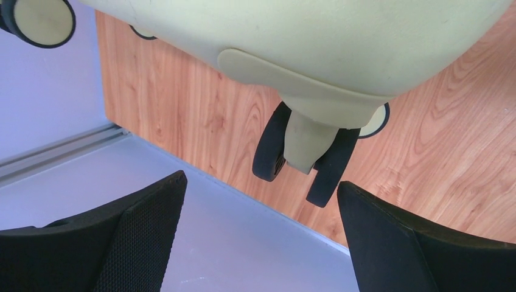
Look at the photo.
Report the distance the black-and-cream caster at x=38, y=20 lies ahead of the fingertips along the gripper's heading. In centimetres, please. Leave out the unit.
15.2
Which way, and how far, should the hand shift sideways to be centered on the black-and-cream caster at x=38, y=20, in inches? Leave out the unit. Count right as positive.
-8.0
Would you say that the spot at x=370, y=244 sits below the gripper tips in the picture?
yes
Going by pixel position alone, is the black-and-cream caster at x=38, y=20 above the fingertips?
yes
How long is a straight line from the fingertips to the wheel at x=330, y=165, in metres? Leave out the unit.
0.039
